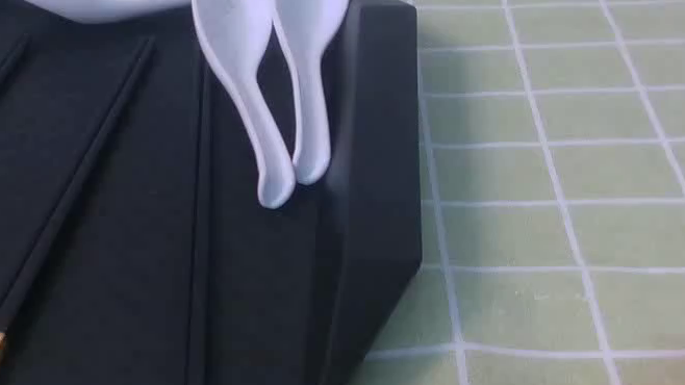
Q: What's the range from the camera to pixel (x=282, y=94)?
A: approx. 17.8 inches
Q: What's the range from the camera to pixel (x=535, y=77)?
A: approx. 18.7 inches
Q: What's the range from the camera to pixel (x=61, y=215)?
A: approx. 14.8 inches
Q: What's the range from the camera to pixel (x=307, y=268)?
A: approx. 13.9 inches
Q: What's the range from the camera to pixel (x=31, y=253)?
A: approx. 14.1 inches
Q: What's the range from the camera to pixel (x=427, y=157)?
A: approx. 16.6 inches
